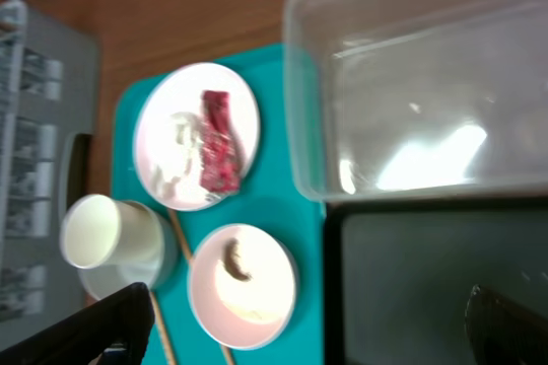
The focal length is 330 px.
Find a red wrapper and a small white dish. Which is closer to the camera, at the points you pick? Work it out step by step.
Red wrapper: at (221, 166), depth ≈ 37.5 cm
Small white dish: at (242, 334), depth ≈ 32.8 cm
Compare the depths: 32.8 < 37.5
Closer to the camera: small white dish
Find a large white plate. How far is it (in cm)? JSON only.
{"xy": [176, 96], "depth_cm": 43.0}
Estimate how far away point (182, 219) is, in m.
0.418
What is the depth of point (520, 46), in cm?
30.6
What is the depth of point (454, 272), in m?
0.301
